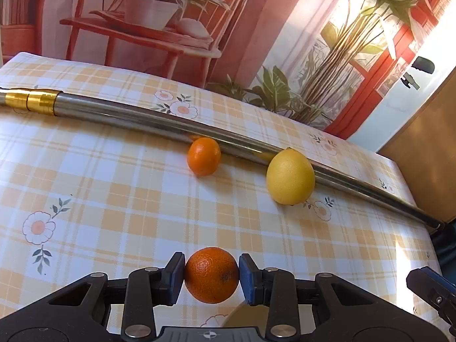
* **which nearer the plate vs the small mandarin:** plate
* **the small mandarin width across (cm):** 3.5
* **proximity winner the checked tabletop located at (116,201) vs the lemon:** checked tabletop
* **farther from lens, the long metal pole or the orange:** long metal pole
